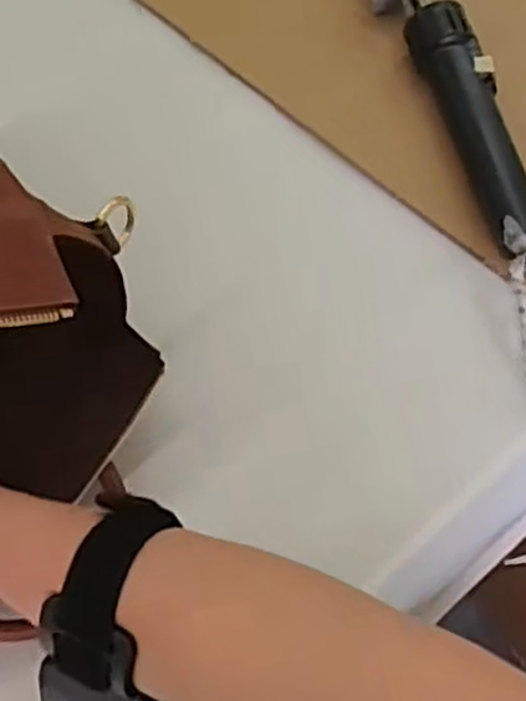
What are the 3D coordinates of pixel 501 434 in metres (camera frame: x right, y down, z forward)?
(0.128, 0.045, 0.461)

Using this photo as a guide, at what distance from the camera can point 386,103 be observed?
0.548 metres

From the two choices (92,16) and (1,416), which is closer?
(1,416)

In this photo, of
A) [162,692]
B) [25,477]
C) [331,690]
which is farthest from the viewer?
[25,477]

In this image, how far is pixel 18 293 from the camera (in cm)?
33.4

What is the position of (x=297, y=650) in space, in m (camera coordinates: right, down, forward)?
(0.010, 0.085, 0.244)

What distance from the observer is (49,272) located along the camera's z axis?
1.139ft

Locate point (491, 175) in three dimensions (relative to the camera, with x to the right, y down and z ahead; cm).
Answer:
(13.4, -10.2, 50.6)

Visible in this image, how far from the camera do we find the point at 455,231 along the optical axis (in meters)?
0.513

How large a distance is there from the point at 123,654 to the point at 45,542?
4.6 centimetres

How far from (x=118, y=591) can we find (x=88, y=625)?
0.053 ft

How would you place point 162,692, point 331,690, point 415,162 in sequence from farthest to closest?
point 415,162 → point 162,692 → point 331,690

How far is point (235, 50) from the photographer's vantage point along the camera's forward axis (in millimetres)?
566

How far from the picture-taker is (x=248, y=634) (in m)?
0.251

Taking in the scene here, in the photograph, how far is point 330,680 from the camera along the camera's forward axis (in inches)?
9.38

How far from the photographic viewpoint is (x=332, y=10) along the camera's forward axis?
22.54 inches

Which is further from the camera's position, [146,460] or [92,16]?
[92,16]

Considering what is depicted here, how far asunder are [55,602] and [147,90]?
356 millimetres

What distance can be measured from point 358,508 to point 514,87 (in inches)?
10.86

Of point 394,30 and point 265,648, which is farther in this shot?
point 394,30

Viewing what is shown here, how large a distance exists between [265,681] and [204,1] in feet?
1.512

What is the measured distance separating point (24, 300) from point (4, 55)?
274 millimetres

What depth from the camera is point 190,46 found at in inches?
22.07
